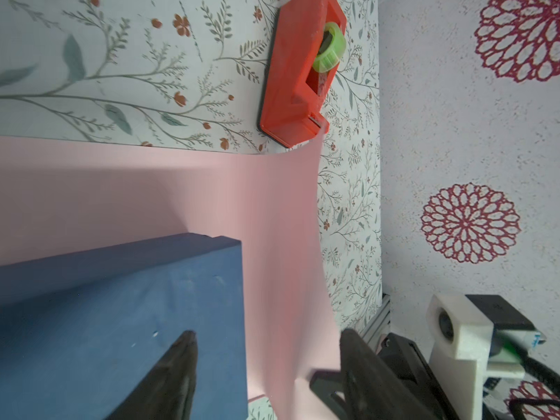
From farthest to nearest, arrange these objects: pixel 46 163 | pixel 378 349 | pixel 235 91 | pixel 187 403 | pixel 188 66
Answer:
pixel 378 349, pixel 235 91, pixel 188 66, pixel 46 163, pixel 187 403

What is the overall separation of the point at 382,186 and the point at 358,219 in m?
0.195

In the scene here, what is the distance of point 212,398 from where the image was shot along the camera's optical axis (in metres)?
0.156

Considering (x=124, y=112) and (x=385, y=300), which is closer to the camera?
(x=124, y=112)

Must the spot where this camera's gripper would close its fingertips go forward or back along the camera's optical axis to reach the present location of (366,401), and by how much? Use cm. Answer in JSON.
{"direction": "back", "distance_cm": 2.2}

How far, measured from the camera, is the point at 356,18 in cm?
44.8

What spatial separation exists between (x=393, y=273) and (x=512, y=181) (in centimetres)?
32.0

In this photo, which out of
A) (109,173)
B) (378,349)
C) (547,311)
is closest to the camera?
(109,173)

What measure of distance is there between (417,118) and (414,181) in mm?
142

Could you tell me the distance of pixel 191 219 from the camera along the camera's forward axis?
0.212 metres

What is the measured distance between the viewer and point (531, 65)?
1.450ft

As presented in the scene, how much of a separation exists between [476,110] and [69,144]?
665 mm

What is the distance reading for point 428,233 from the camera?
0.589 m

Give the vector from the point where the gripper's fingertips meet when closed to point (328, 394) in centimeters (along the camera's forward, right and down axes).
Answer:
(9.3, 4.0, 8.8)

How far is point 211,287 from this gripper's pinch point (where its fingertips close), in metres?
0.072

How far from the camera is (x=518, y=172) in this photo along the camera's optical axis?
47.2 centimetres

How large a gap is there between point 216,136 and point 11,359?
189mm

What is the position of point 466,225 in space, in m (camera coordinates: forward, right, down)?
(0.538, 0.419, 0.033)

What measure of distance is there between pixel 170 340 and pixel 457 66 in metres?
0.677

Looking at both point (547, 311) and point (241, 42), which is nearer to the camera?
point (241, 42)

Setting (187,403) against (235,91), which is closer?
(187,403)

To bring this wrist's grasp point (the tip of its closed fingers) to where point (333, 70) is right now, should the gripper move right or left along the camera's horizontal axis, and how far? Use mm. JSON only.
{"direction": "right", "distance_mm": 66}

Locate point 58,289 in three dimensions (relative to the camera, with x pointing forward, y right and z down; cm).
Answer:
(10.0, -9.6, 3.2)

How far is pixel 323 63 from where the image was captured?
0.263 m

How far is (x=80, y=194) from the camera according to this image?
0.507ft

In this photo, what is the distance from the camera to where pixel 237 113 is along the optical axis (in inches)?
9.65

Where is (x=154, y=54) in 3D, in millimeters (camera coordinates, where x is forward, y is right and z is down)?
(184, -101, -117)
